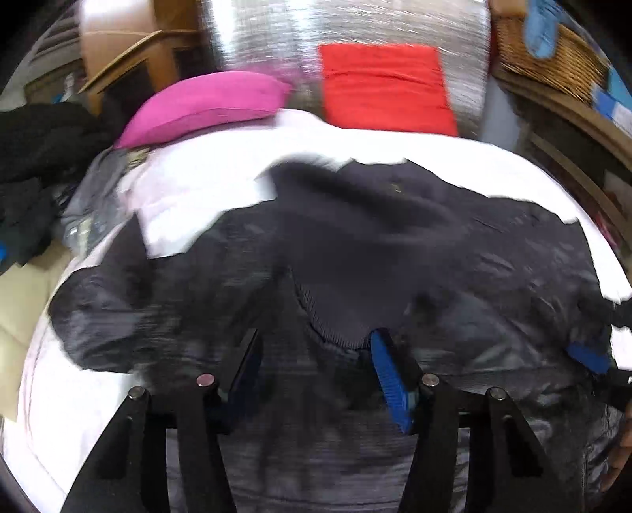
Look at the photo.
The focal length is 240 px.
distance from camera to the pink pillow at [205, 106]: 350 millimetres
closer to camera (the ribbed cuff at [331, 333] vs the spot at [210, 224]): the ribbed cuff at [331, 333]
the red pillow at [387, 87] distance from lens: 524 millimetres
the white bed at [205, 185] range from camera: 432 millimetres
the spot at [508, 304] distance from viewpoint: 169 millimetres
